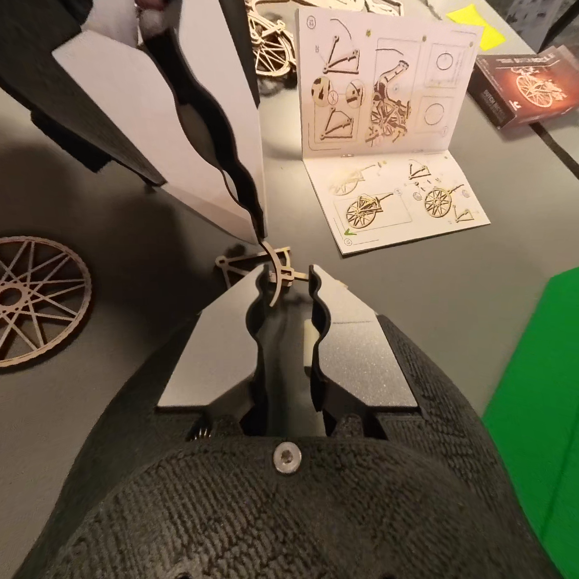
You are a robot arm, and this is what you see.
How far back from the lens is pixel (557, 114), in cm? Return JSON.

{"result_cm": 31.5}

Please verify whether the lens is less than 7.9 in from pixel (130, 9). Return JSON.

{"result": true}

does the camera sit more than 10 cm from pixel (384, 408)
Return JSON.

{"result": false}

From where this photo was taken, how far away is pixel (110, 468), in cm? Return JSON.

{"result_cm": 5.2}

